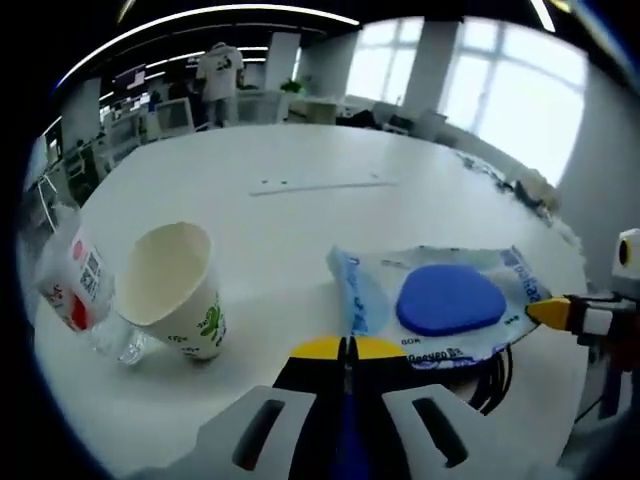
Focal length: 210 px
Can you tell me which is farther away, the paper cup at pixel (176,289) or the white counter at pixel (301,215)? Answer: The white counter
the depth at the spot at pixel (383,89) (mm)? Answer: Approximately 2775 mm
Camera-to-spot at pixel (194,125) range (mm)? Answer: Approximately 1409 mm
Determine the distance from the spot at pixel (504,330) to the paper cup at pixel (176,289). Use mm. Answer: Approximately 262 mm
Compare the depth of the spot at pixel (506,290) and the spot at pixel (497,154); which is closer to the camera? Answer: The spot at pixel (506,290)
Measured from the camera, is the spot at pixel (504,330) farther than the spot at pixel (422,248)? Reply YES or NO. Answer: NO
For the log: distance between the white counter at pixel (301,215) and the spot at pixel (194,125) (mm)? Answer: Approximately 2078 mm
Work out how far the spot at pixel (464,94) is from the camera's viewpoint. Use mm. Answer: Approximately 1726 mm
